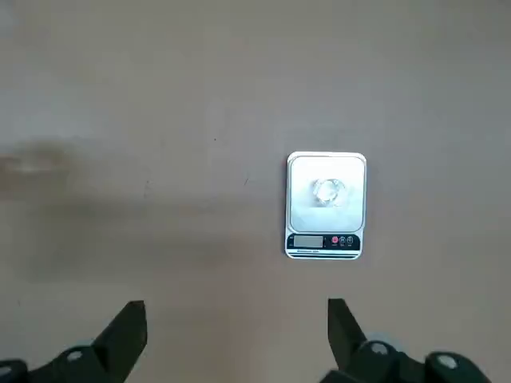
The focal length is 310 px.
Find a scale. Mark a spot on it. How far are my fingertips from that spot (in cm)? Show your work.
Where the fingertips would meet: pixel (239, 301), depth: about 15.6 cm
Scale: pixel (325, 207), depth: about 56.6 cm
Ahead = object depth - fingertip depth = 56.6 - 15.6 = 41.0 cm
Right of the fingertips: about 13.4 cm
Down from the fingertips: about -2.9 cm
Total distance = sqrt(ahead^2 + right^2 + down^2) = sqrt(41.0^2 + 13.4^2 + (-2.9)^2) = 43.2 cm
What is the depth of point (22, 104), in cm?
58.7
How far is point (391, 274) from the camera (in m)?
0.609
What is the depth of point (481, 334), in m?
0.617
